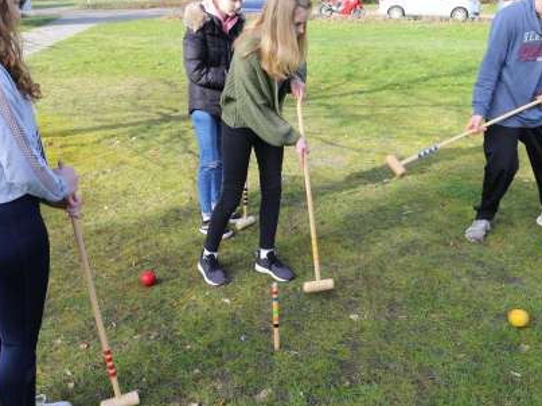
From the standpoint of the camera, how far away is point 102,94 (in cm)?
1036

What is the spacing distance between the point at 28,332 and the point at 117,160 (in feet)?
15.0

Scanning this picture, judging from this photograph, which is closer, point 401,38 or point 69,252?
point 69,252

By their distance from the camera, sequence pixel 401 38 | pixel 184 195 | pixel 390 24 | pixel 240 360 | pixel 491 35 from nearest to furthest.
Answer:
pixel 240 360 → pixel 491 35 → pixel 184 195 → pixel 401 38 → pixel 390 24

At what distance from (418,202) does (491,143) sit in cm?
119

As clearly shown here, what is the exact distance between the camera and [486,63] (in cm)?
433

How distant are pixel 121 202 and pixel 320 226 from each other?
2005mm

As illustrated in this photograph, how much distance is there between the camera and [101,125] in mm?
8302

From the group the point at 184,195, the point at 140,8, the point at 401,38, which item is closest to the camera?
the point at 184,195

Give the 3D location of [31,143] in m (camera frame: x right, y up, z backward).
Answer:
(-0.88, 0.22, -2.09)

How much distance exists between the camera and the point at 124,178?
20.5 ft

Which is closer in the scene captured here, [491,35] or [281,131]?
[281,131]

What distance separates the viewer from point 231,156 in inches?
149

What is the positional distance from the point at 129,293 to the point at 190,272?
49 centimetres

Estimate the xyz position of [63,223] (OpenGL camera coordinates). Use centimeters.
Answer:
(-186, -18, -516)

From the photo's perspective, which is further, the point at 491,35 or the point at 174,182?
the point at 174,182

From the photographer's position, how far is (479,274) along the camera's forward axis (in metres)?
4.25

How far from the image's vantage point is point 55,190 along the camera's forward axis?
226cm

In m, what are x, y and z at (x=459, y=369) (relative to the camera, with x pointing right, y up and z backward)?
(1.06, -0.94, -3.29)

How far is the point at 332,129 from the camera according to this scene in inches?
315

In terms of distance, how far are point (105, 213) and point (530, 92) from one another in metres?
3.81

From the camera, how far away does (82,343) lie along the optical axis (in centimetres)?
353

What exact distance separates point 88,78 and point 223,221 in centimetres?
911
